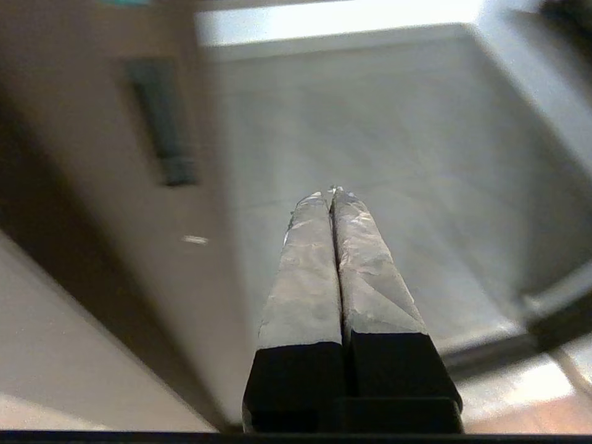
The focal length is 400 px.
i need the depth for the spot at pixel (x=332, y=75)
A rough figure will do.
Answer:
73 in
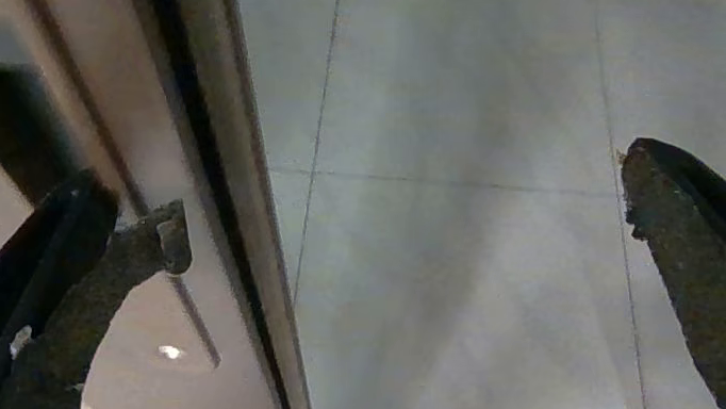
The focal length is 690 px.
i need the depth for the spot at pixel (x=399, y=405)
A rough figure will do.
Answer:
46 in
